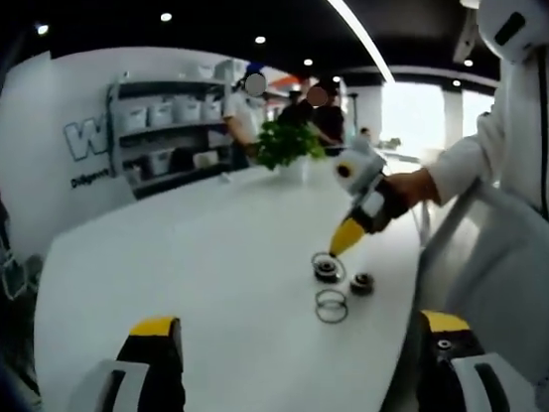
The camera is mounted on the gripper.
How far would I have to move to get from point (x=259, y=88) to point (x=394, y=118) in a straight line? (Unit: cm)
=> approximately 396.7 cm
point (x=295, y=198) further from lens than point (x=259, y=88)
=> no
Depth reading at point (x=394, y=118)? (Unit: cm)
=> approximately 416.1 cm
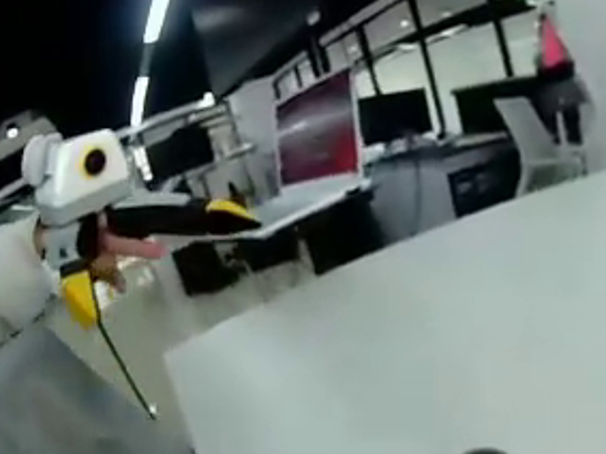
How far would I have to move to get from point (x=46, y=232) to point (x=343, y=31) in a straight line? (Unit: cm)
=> approximately 490.7 cm
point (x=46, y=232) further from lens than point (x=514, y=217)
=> no
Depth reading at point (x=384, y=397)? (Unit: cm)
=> approximately 35.8 cm
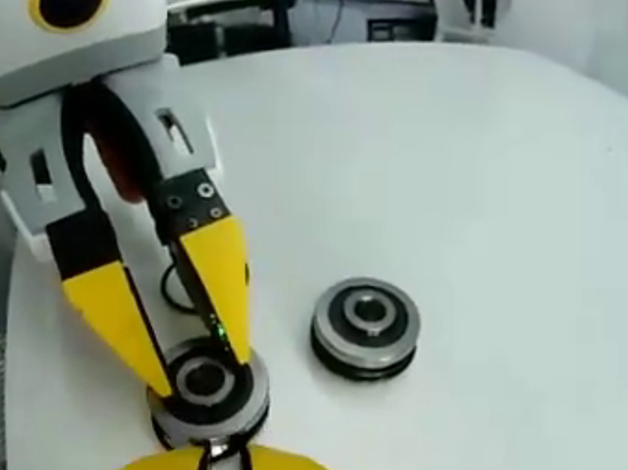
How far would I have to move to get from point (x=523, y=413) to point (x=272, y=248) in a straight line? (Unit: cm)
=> approximately 14.6 cm
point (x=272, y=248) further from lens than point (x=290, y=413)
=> yes
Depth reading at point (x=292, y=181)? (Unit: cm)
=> approximately 26.1 cm
